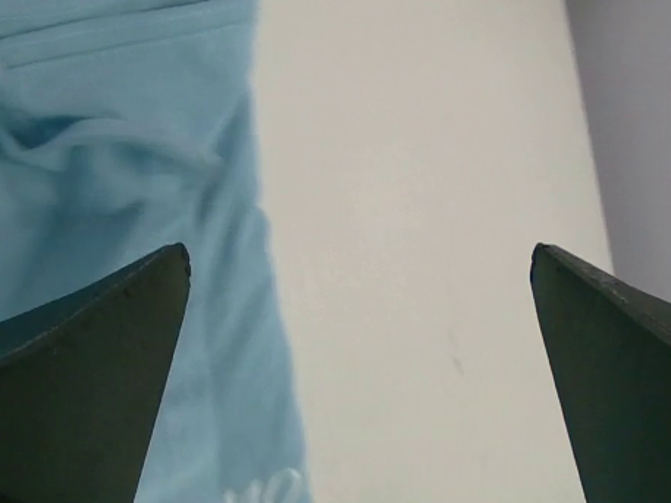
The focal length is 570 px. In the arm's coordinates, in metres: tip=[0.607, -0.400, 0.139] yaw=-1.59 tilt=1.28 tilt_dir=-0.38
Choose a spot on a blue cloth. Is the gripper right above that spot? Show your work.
Blue cloth: at (72, 107)
Going straight down, the gripper lands at: (163, 274)
Offset right in the picture ≈ -0.039 m
Offset up in the picture ≈ 0.053 m
Picture right, in the arm's axes = (cos(yaw), sin(yaw)) = (cos(-1.59), sin(-1.59)) = (-0.019, -1.000)
Picture up, in the arm's axes = (-sin(yaw), cos(yaw)) = (1.000, -0.019)
Move = offset right · picture right + offset up · picture up = -0.039 · (-0.019, -1.000) + 0.053 · (1.000, -0.019) = (0.054, 0.038) m
New position = tip + move = (0.607, -0.400) + (0.054, 0.038) = (0.661, -0.362) m
Distance to move = √(0.054² + 0.038²) = 0.066 m
Lined up (within 0.02 m)? 0.066 ≥ 0.02, so no
